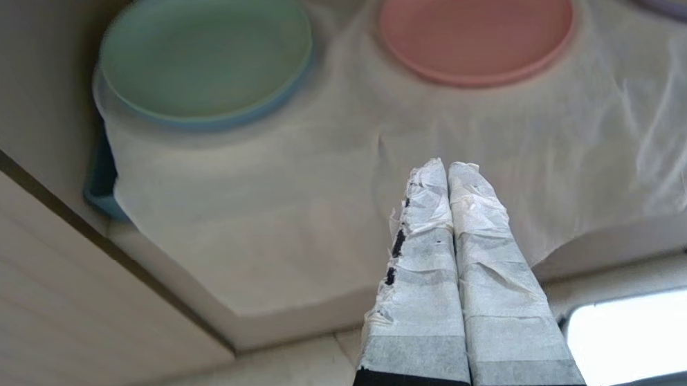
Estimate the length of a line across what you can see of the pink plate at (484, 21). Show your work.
True span ≈ 20.3 cm
Edge pixels: (380, 21), (573, 21)
Span in the image = 573 - 380 = 193 px
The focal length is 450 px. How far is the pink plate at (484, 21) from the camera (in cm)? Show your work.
Distance = focal length · true span / span in the image = 450 · 20.3 / 193 = 47.3 cm
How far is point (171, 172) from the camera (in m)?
0.39
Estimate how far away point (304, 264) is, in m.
0.51
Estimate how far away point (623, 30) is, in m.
0.47
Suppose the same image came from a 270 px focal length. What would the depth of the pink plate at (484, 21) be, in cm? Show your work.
Distance = focal length · true span / span in the image = 270 · 20.3 / 193 = 28.4 cm
